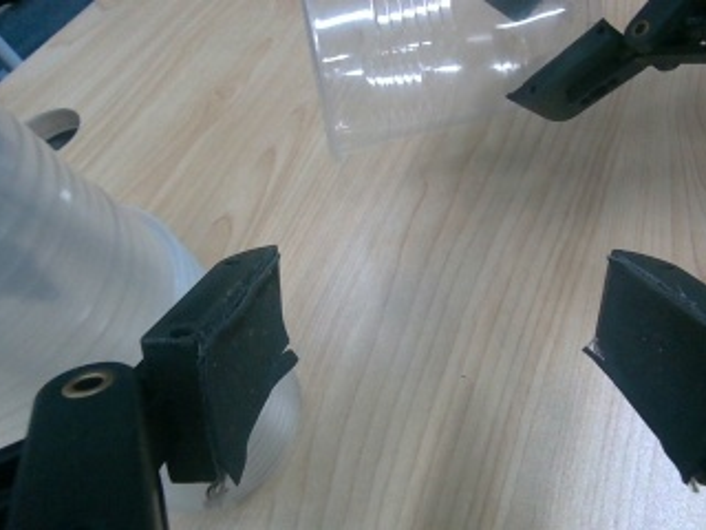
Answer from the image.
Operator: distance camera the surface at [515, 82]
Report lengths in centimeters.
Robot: Approximately 17.0 centimeters.
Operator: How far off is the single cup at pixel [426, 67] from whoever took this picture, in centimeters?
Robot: The depth is 17.0 centimeters.
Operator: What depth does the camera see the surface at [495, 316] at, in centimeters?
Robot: Approximately 19.3 centimeters.
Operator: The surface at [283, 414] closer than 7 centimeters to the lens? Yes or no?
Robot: no
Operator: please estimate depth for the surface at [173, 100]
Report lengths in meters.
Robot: 0.322 meters or so.
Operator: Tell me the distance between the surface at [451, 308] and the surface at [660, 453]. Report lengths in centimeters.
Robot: Somewhere around 9.1 centimeters.
